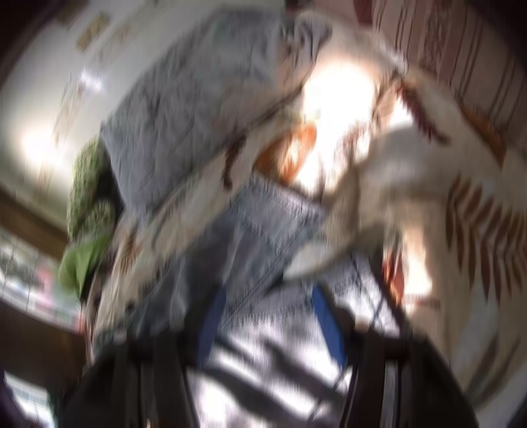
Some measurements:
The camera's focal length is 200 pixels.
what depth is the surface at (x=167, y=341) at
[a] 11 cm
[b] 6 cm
[b] 6 cm
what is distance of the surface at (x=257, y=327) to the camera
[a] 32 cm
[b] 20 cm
[b] 20 cm
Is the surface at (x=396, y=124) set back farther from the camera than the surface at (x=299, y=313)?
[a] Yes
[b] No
[a] Yes
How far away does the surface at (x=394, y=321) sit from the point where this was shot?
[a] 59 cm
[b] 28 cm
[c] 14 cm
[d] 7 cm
[c] 14 cm
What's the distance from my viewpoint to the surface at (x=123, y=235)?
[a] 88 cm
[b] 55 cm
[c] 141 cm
[b] 55 cm
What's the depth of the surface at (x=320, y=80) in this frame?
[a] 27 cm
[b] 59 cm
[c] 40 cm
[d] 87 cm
[a] 27 cm
